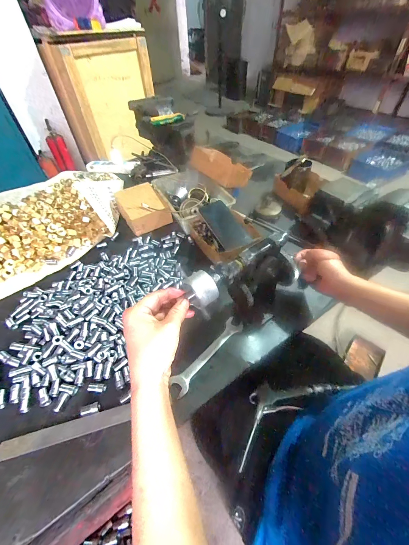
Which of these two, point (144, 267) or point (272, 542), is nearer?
point (272, 542)

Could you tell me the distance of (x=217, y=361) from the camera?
16.55 inches

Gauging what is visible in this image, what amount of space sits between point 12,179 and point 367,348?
2488 mm

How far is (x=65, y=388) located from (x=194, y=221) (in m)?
0.45

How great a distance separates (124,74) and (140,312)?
6.953 ft

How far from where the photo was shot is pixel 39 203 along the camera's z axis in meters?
0.72

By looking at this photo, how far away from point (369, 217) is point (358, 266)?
0.458 ft

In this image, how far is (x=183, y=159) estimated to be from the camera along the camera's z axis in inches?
36.78

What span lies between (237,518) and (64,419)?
1.103 feet

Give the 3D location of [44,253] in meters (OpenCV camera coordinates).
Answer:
(-0.417, -0.049, 0.616)

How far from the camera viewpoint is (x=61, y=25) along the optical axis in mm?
1573

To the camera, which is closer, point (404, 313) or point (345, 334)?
point (404, 313)

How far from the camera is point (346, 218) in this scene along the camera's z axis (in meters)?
0.56

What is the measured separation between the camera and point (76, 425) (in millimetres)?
358

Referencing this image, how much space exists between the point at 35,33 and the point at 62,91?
1.046ft

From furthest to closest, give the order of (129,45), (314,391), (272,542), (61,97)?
(61,97), (129,45), (314,391), (272,542)

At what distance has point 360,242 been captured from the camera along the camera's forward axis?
56.9 centimetres

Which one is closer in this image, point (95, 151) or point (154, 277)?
point (154, 277)

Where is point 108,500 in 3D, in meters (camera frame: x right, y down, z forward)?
(-0.145, 0.346, 0.359)

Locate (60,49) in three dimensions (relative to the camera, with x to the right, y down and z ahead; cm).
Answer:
(-88.4, -137.5, 145.4)

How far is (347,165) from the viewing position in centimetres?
210.1

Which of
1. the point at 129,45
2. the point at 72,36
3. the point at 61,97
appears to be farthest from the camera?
the point at 61,97

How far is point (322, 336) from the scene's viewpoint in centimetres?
104.1
